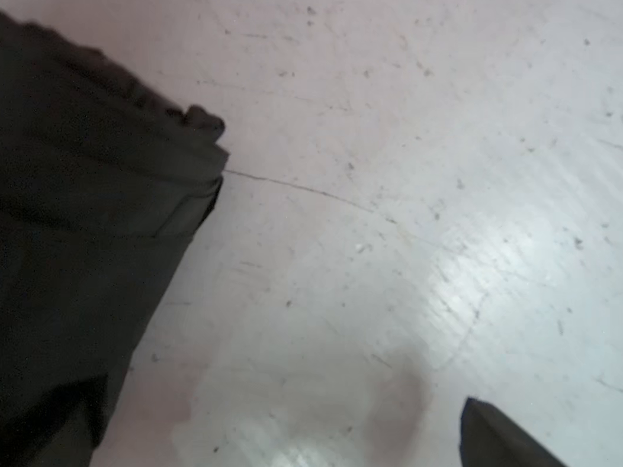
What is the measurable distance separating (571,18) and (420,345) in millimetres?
95

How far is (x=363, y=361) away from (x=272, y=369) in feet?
0.086

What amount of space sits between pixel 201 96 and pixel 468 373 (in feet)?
0.348

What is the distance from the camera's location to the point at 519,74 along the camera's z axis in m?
0.114

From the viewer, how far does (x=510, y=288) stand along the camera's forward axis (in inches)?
4.68

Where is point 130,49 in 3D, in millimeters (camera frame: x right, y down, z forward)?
(-53, -50, 108)

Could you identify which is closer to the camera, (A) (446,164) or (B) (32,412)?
(B) (32,412)

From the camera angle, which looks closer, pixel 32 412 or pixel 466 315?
pixel 32 412

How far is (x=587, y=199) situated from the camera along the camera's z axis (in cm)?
11.8

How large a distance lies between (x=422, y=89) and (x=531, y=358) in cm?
7.7

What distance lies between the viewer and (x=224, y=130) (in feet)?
0.362

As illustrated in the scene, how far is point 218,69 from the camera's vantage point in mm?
109

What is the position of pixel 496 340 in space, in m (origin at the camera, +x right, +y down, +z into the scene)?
(0.051, 0.027, 0.120)

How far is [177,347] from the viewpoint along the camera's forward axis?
0.116 m

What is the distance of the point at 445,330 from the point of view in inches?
4.68

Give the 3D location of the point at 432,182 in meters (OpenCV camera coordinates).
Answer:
(0.033, -0.014, 0.115)

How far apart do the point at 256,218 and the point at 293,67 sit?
42 millimetres

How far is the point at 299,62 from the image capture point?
0.110 m

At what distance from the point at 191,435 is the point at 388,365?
2.38 inches

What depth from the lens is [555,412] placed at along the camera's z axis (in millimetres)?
123
